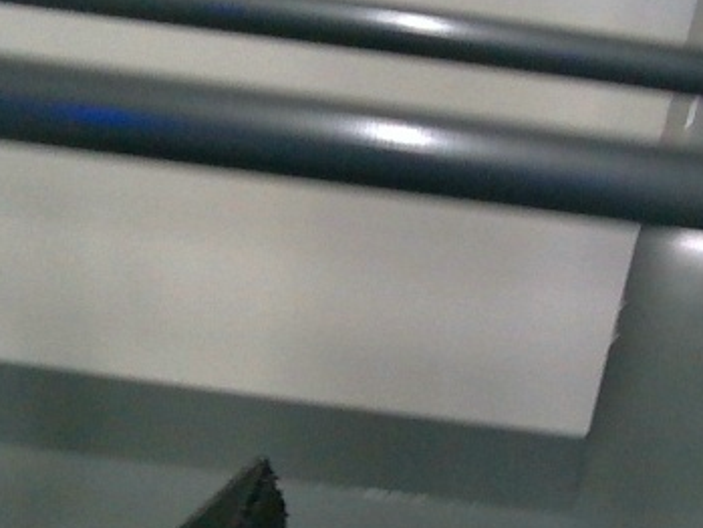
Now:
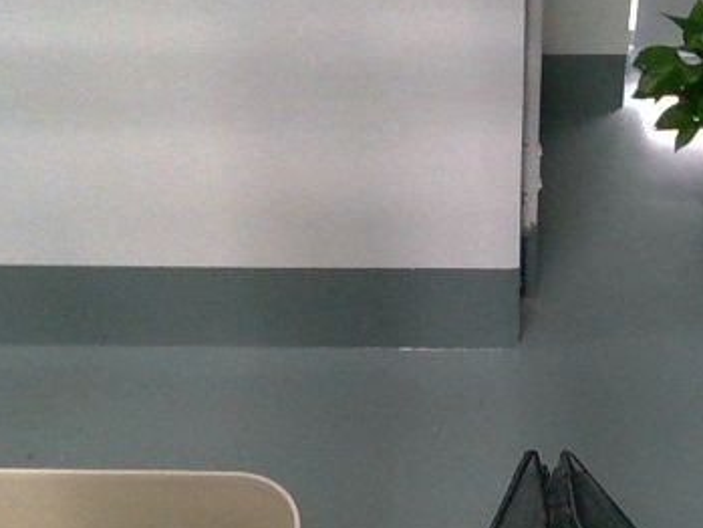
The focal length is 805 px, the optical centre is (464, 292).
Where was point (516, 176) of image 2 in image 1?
[603, 340]
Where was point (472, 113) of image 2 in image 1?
[567, 270]
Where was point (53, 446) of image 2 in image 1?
out of view
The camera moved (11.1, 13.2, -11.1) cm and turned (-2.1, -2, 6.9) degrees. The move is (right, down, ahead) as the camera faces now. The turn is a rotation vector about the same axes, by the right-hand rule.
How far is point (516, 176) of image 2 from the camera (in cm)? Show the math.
In image 1: (603, 340)
Lens distortion: small
Without the rotation = (603, 340) rotated by (2.1, 2, -6.9) degrees = (635, 292)
Shift in x = 635 - 516 = 119 px
Pixels from centre = 635 - 464 = 171 px
Depth = (focal length * move right - pixels from centre * move ahead) / shift = (805 * 11.1 - 171 * (-11.1)) / 119 = (8935.5 - (-1898.1)) / 119 = 10833.6 / 119 = 91.0 cm
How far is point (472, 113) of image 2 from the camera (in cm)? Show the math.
In image 1: (567, 270)
Lens distortion: small
Without the rotation = (567, 270) rotated by (2.1, 2, -6.9) degrees = (591, 226)
Shift in x = 591 - 472 = 119 px
Pixels from centre = 591 - 464 = 127 px
Depth = (focal length * move right - pixels from centre * move ahead) / shift = (805 * 11.1 - 127 * (-11.1)) / 119 = (8935.5 - (-1409.7)) / 119 = 10345.2 / 119 = 86.9 cm
